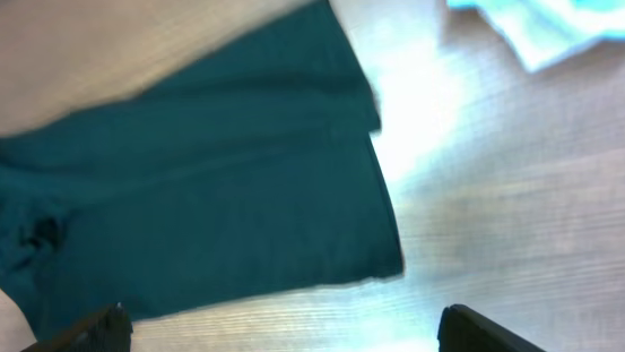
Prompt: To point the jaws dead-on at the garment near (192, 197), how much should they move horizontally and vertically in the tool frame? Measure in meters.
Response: It's 0.105 m to the left and 0.110 m down in the gripper's frame.

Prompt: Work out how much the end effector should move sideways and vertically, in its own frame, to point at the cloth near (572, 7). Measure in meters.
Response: The in-plane displacement from the gripper axis to the cloth near (572, 7) amounts to 0.172 m to the right and 0.079 m up.

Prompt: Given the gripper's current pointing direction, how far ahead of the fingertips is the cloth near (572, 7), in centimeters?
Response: 17.2 cm in the pointing direction.

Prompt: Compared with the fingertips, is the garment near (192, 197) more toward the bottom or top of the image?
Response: The garment near (192, 197) is nearer the top of the image than the fingertips.

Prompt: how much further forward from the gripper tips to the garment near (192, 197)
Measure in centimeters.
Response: Still 29.9 cm.

